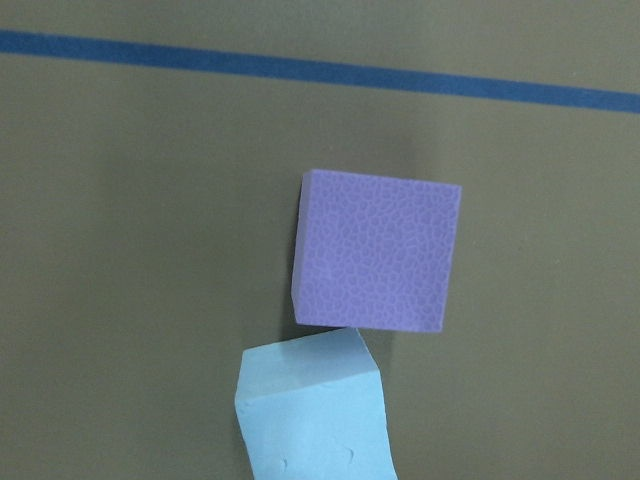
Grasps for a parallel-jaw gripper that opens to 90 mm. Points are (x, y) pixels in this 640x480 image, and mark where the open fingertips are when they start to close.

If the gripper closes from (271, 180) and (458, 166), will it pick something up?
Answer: Yes

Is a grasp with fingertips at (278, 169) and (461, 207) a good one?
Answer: Yes

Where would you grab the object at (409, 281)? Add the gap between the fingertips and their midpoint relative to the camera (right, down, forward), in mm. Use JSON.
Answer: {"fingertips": [[268, 224], [452, 271]], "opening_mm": 89, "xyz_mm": [20, 5, 212]}

